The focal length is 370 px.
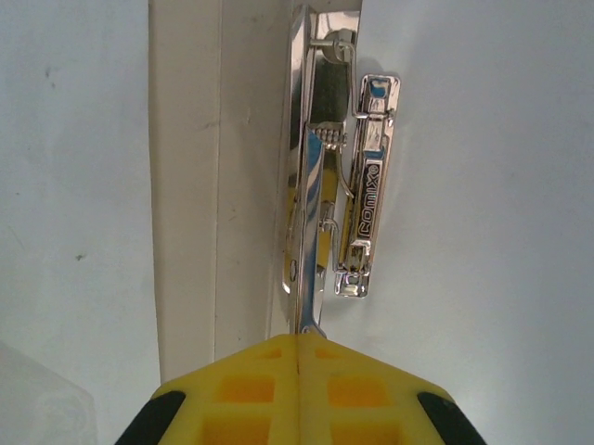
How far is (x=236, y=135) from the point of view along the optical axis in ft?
0.359

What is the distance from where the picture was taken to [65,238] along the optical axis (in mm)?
121

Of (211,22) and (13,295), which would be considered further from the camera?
(13,295)

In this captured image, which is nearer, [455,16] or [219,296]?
[455,16]

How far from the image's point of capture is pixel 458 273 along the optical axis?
0.397 feet

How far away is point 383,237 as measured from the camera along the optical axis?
118 mm

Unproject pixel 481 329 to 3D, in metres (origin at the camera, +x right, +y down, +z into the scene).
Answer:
(0.065, 0.038, 0.127)

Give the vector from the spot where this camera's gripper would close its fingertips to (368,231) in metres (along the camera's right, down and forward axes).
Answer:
(0.021, -0.031, 0.018)

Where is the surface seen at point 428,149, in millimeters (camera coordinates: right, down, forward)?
(40, -22, 109)

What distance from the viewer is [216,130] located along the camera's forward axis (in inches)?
4.30

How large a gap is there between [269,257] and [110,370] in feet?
0.254

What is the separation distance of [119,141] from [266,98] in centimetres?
4.7

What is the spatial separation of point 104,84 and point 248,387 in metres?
0.094

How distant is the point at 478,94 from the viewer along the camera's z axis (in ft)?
0.342

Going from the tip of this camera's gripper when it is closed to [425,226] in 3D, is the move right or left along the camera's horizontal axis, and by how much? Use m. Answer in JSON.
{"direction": "right", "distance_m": 0.040}

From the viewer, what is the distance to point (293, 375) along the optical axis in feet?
0.228

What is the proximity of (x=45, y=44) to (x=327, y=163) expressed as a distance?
0.088m

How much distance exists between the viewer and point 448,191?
11.3cm

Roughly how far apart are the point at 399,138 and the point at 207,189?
0.061 m

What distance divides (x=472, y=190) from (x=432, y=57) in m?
0.042

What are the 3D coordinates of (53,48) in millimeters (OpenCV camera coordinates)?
(-70, -50, 104)

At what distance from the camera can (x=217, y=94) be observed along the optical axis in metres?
0.106

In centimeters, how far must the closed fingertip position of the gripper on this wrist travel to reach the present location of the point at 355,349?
4.4

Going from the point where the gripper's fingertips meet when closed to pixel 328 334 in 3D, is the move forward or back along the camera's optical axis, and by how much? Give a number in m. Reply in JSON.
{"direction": "forward", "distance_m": 0.035}

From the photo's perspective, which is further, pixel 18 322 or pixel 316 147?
pixel 18 322
